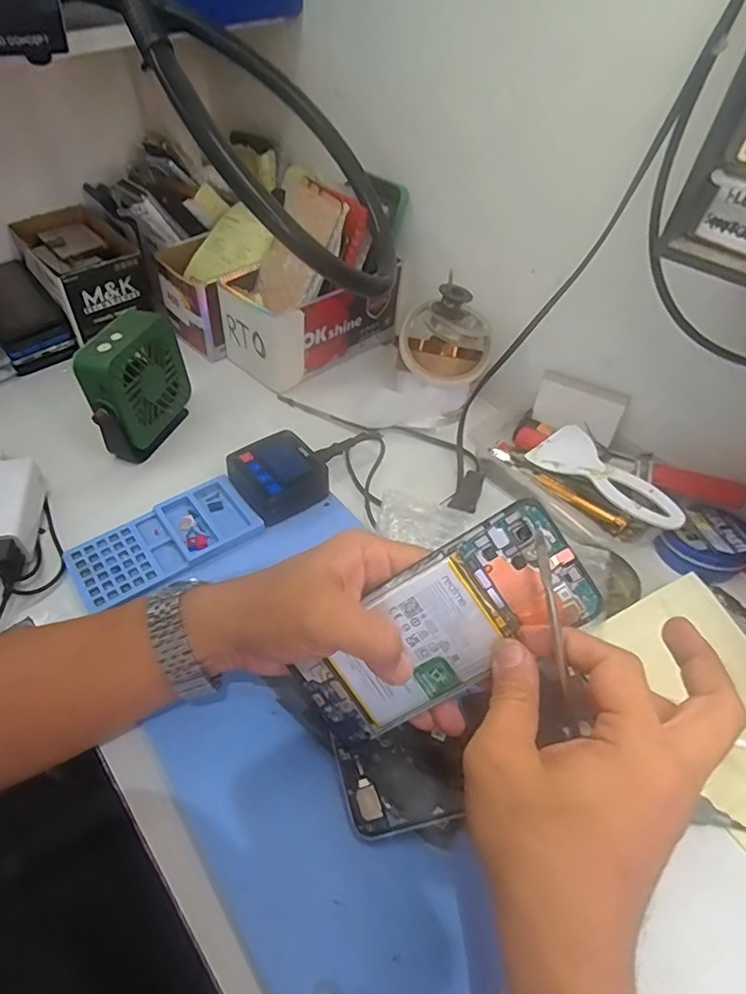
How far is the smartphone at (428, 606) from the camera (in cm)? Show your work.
Edge pixels: (314, 704), (573, 550)
Actual size across the view: about 16.2 cm
Size in the image = sqrt((573 - 314)^2 + (704 - 550)^2) = 301 px
Focal length: about 550 px
Distance from the camera = focal length * actual size / size in the image = 550 * 16.2 / 301 = 29.6 cm
